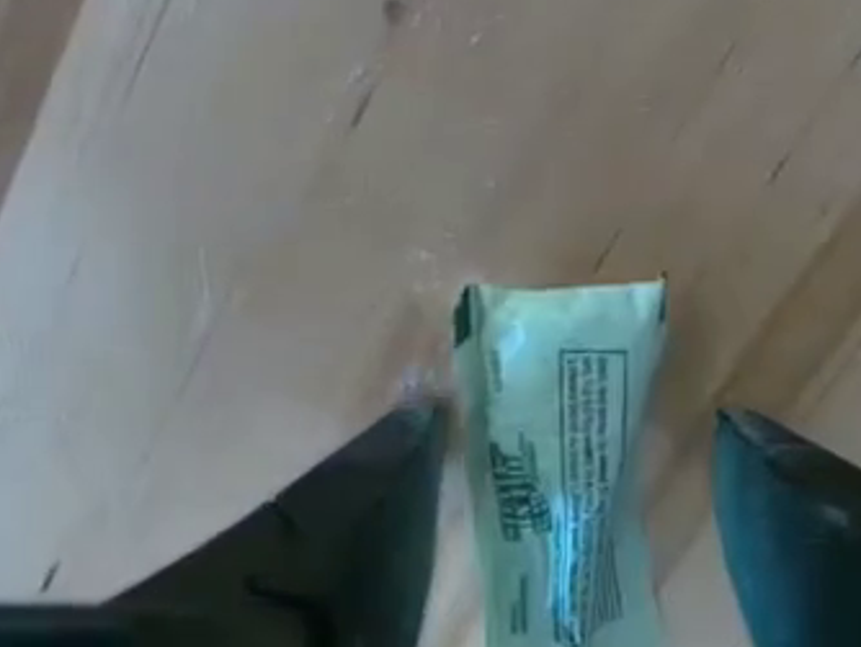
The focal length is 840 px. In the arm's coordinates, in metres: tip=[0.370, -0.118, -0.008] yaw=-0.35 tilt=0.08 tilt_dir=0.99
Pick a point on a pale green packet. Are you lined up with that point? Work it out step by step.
Pale green packet: at (552, 346)
Where the gripper would land: (588, 447)
Error right in the picture ≈ -0.006 m
Error up in the picture ≈ 0.020 m
Picture right, in the arm's axes = (cos(yaw), sin(yaw)) = (cos(-0.35), sin(-0.35)) = (0.939, -0.343)
Picture up, in the arm's axes = (-sin(yaw), cos(yaw)) = (0.343, 0.939)
Move = error right × picture right + error up × picture up = -0.006 × (0.939, -0.343) + 0.020 × (0.343, 0.939) = (0.001, 0.021) m
Goal = tip + move = (0.370, -0.118) + (0.001, 0.021) = (0.371, -0.097) m
Distance to move = √(0.001² + 0.021²) = 0.021 m
Lined up (within 0.02 m)? 0.021 ≥ 0.02, so no
